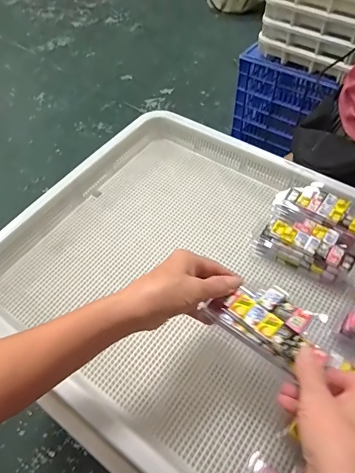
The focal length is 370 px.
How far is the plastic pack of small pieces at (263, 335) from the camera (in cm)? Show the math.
Opposite edges: (199, 304), (294, 363)
Real span ≈ 11.5 cm
Span in pixels = √((294 − 199)² + (363 − 304)²) = 112 px
Depth = focal length × real span ÷ span in pixels = 370 × 11.5 ÷ 112 = 38.0 cm
